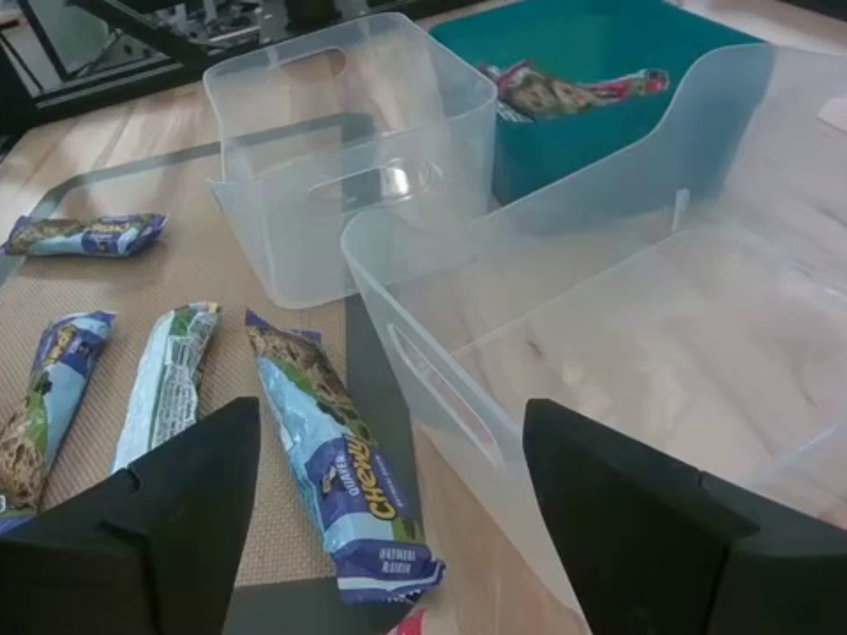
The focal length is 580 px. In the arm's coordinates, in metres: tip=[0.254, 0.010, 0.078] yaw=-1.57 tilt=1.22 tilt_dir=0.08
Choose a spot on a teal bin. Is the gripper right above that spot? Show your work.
Teal bin: pixel (590, 41)
Spot straight below the gripper: (440, 624)
Error right in the image ≈ 0.154 m
Error up in the image ≈ 0.359 m
Image right, in the arm's axes = (cos(yaw), sin(yaw)) = (cos(-1.57), sin(-1.57)) = (0.001, -1.000)
Image up, in the arm's axes = (-sin(yaw), cos(yaw)) = (1.000, 0.001)
Move = error right * image right + error up * image up = 0.154 * (0.001, -1.000) + 0.359 * (1.000, 0.001) = (0.359, -0.154) m
Target = tip + move = (0.254, 0.010) + (0.359, -0.154) = (0.613, -0.144) m
Distance to move = sqrt(0.359^2 + (-0.154)^2) = 0.391 m
Lined up (within 0.02 m)? 0.391 >= 0.02, so no
